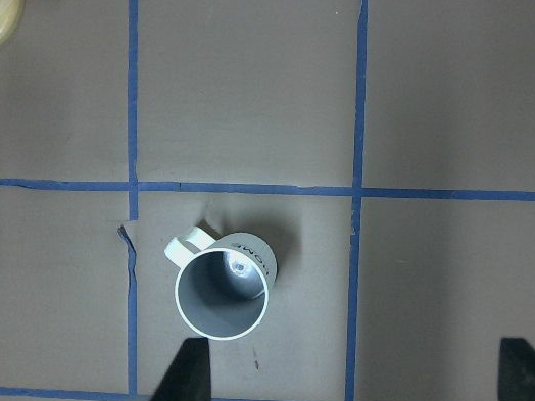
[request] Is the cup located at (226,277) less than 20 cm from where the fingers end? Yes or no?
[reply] no
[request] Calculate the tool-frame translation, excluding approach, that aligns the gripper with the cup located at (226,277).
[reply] 11.1 cm to the left / 8.9 cm down
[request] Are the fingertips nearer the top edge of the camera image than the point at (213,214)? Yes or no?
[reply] no
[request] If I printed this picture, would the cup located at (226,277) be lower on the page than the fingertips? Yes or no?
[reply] no
